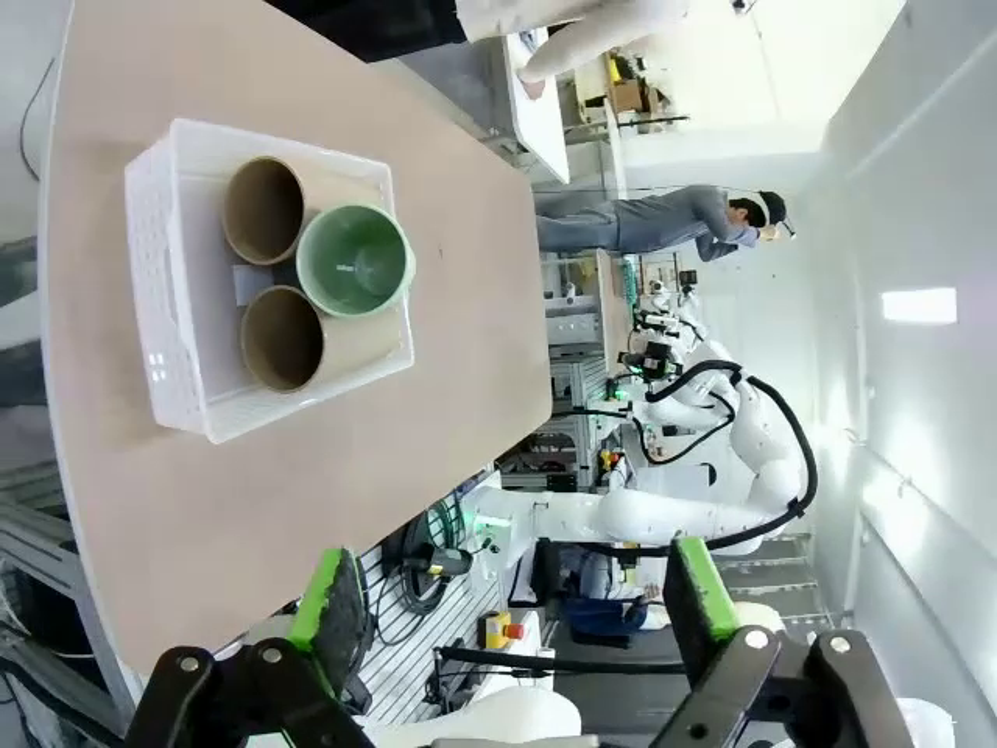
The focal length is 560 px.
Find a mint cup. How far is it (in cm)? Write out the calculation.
Position in the image: (355, 264)
Edge pixels: (340, 206), (367, 315)
Apparent size = sqrt((367 - 340)**2 + (315 - 206)**2) = 112 px
Actual size ~ 8.6 cm
Distance = focal length * actual size / apparent size = 560 * 8.6 / 112 = 43.0 cm
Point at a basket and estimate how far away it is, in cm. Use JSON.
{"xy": [161, 310], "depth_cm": 33.7}
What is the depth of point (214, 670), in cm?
9.4
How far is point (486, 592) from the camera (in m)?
1.27
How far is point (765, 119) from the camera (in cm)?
361.8
